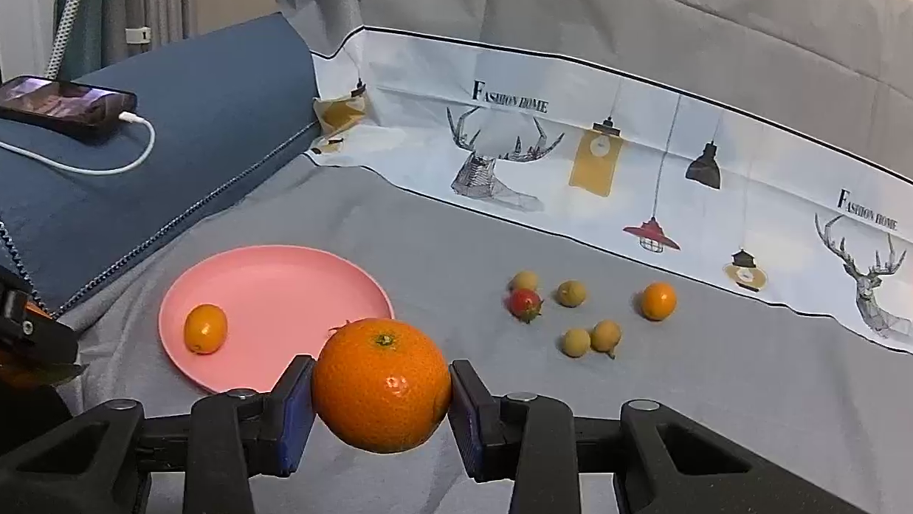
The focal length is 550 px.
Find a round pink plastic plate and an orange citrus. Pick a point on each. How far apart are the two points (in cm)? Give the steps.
Round pink plastic plate: pixel (284, 298), depth ≈ 49.5 cm
Orange citrus: pixel (382, 378), depth ≈ 11.9 cm
Difference across the image ≈ 9.3 cm
Depth difference = 49.5 - 11.9 = 37.6 cm
Total distance = √(difference across the image² + depth difference²) = √(9.3² + 37.6²) = 38.7 cm
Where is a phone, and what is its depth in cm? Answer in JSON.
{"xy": [79, 111], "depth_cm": 42.2}
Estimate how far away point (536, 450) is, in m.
0.08
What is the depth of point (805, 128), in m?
0.62
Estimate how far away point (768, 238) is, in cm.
64.2
